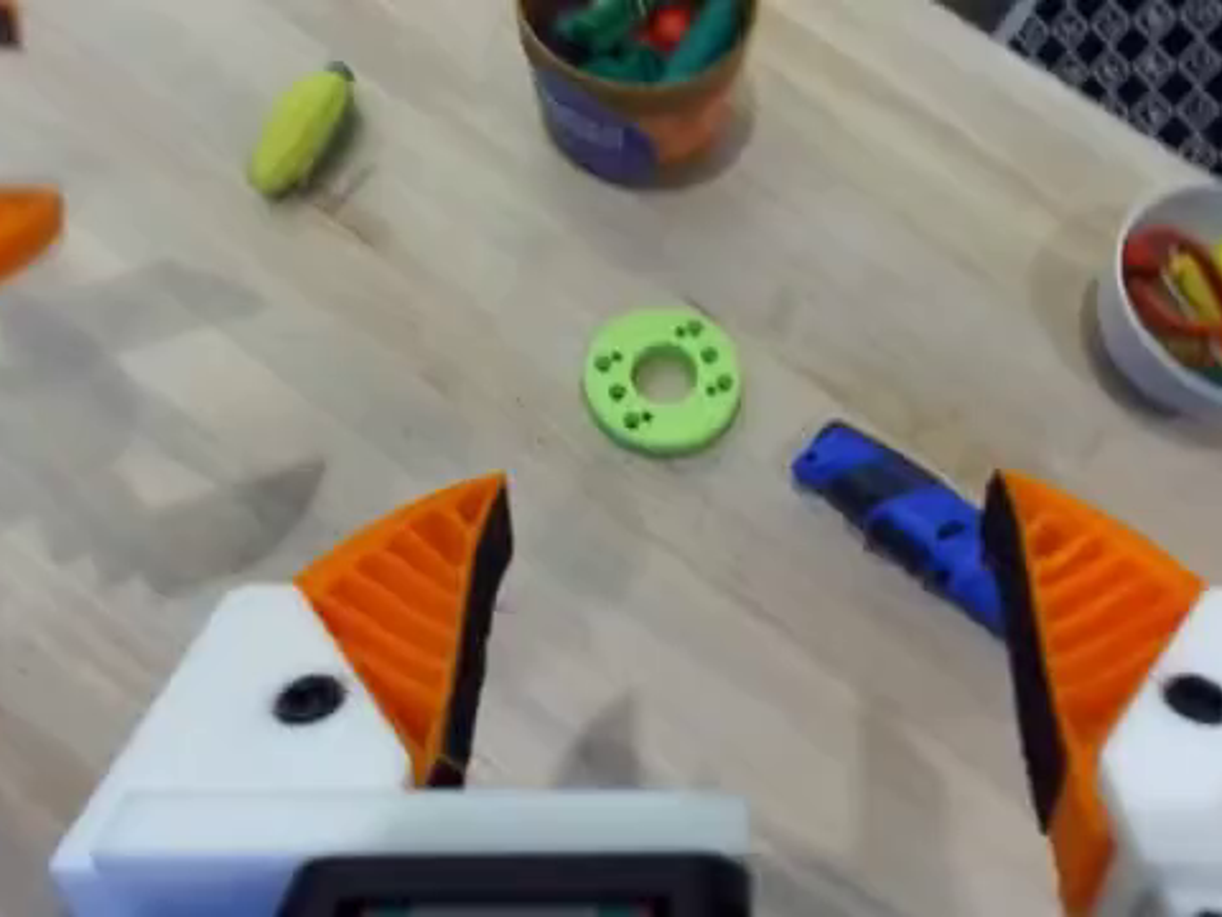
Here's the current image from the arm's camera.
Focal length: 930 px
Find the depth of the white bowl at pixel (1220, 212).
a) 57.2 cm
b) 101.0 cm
a) 57.2 cm

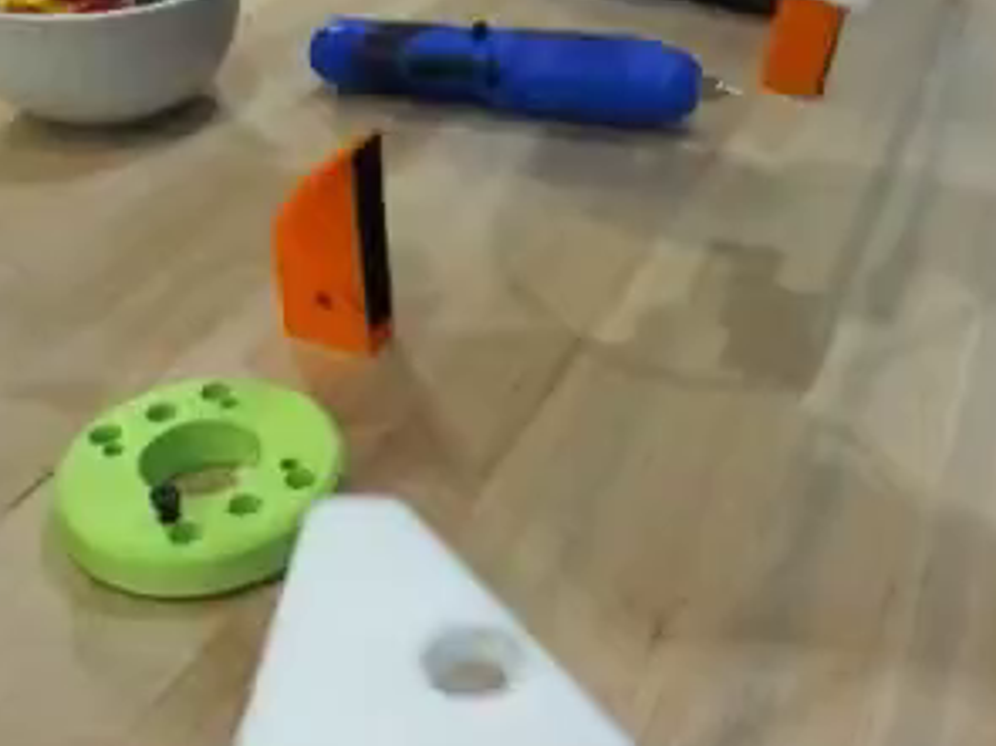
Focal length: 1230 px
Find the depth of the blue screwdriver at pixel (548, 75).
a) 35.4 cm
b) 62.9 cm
b) 62.9 cm

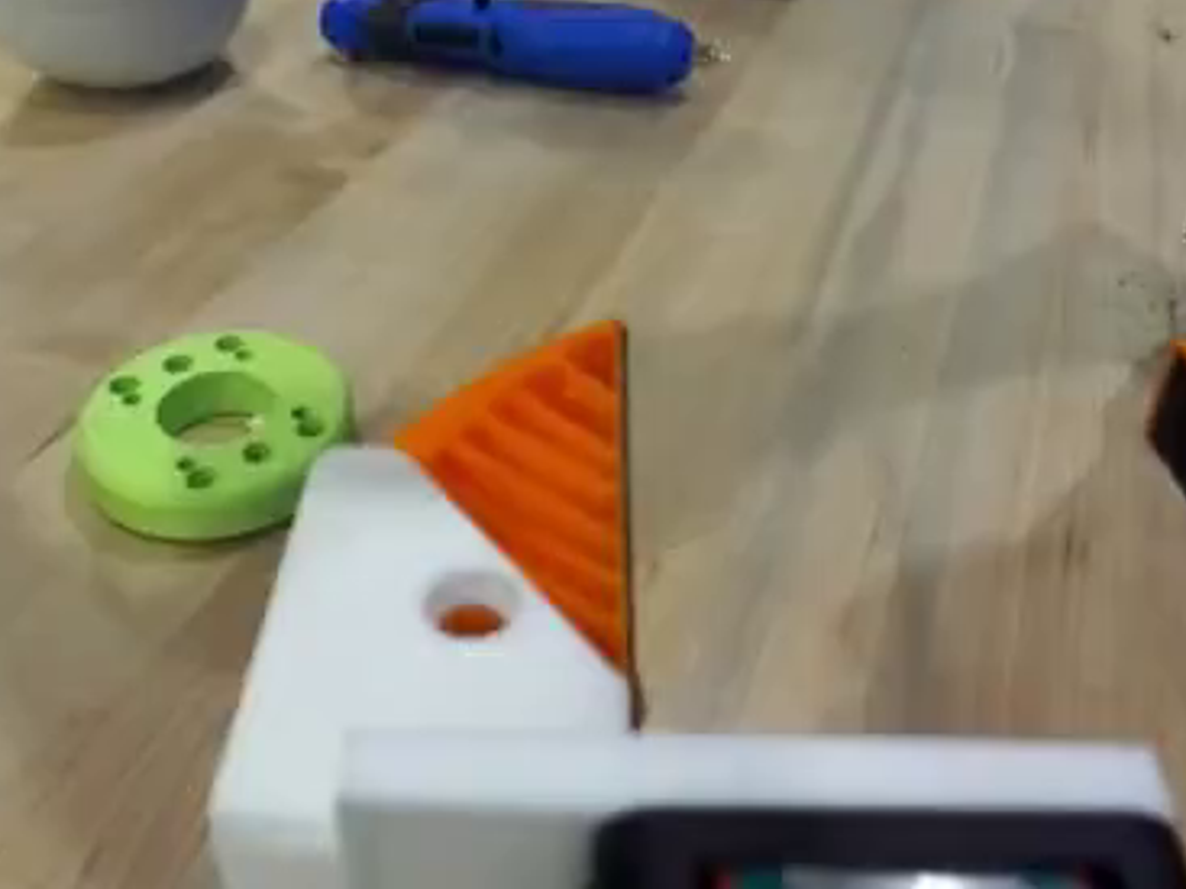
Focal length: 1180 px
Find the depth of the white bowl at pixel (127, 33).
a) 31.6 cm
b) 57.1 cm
b) 57.1 cm

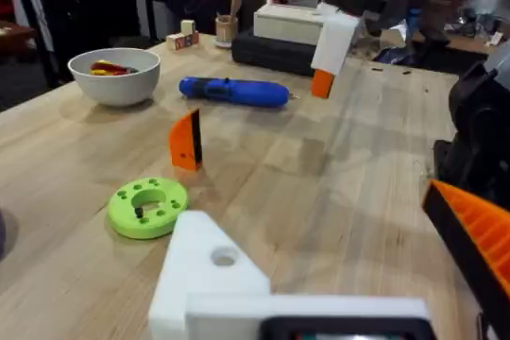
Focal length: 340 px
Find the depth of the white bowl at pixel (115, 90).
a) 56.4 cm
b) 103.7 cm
a) 56.4 cm

